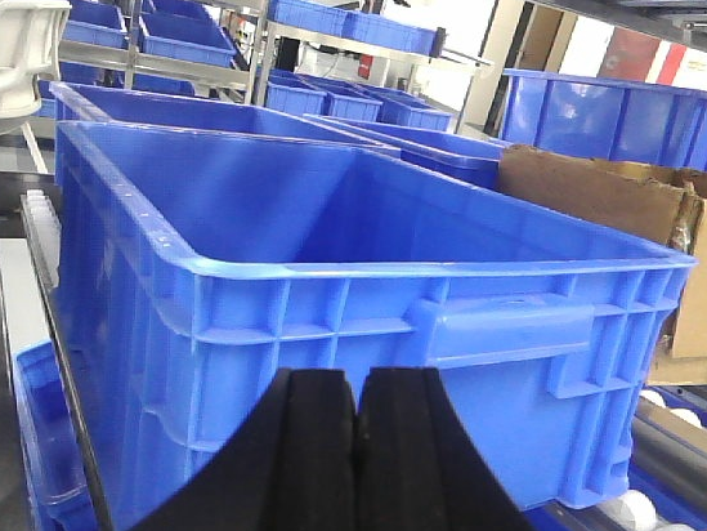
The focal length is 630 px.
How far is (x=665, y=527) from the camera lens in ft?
1.512

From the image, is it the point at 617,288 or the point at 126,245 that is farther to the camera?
the point at 617,288

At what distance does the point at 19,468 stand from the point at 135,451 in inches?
3.01

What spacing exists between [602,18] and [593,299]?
3.082ft

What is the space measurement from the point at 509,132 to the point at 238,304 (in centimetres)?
99.2

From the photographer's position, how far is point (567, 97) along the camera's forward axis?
110.1 cm

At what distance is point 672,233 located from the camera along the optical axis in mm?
628

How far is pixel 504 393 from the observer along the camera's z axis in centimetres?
35.3

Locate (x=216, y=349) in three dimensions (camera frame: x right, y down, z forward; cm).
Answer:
(-5.2, 3.2, 24.6)

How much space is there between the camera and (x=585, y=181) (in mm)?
725

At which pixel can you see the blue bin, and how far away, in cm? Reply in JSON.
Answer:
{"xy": [335, 206], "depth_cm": 71.8}

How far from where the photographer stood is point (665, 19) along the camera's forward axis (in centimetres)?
120.8

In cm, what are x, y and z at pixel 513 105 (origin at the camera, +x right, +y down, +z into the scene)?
(29.2, -29.4, 115.6)

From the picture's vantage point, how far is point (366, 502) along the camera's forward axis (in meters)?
0.083

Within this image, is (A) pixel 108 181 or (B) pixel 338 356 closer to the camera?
(B) pixel 338 356

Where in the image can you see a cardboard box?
(672,240)

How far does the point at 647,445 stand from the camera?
1.756 feet

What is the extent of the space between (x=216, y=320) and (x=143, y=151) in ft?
1.382

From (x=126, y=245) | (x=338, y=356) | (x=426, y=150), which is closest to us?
(x=338, y=356)
